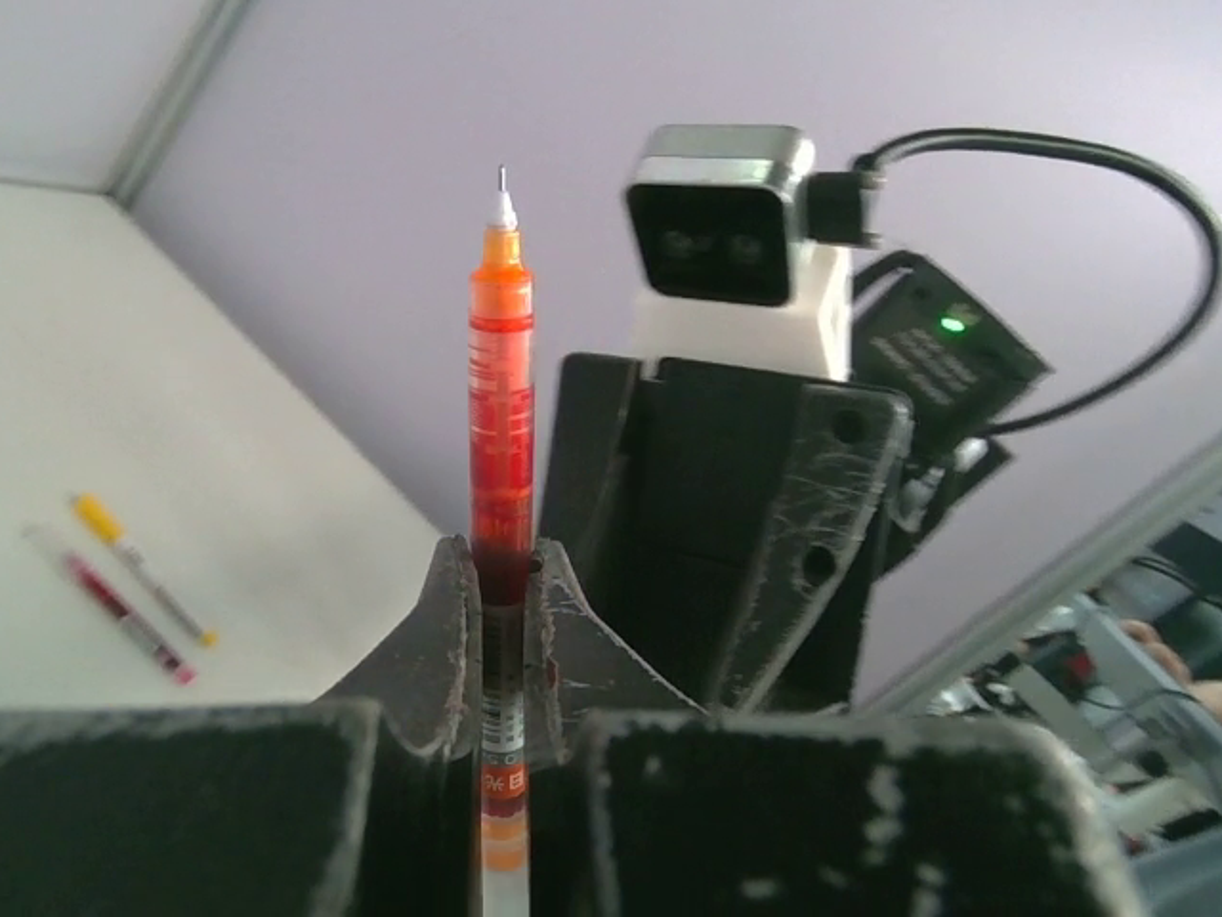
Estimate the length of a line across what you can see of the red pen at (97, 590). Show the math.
Real size ≈ 14.7 cm
Edge pixels: (32, 526), (189, 679)
Apparent size = sqrt((189 - 32)^2 + (679 - 526)^2) = 219 px
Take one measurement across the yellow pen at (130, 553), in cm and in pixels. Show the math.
Real size ≈ 14.5 cm
Edge pixels: (75, 495), (214, 642)
Apparent size = sqrt((214 - 75)^2 + (642 - 495)^2) = 202 px
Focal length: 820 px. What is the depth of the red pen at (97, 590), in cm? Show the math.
Depth = focal length * real size / apparent size = 820 * 14.7 / 219 = 55.0 cm
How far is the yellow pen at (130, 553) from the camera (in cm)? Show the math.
Depth = focal length * real size / apparent size = 820 * 14.5 / 202 = 58.9 cm
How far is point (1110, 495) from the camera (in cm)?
74.5
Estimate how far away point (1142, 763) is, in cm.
84.2
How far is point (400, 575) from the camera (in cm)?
78.8
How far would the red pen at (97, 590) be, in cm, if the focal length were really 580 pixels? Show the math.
Depth = focal length * real size / apparent size = 580 * 14.7 / 219 = 38.9 cm
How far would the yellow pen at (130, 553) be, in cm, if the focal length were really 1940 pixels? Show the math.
Depth = focal length * real size / apparent size = 1940 * 14.5 / 202 = 139.3 cm
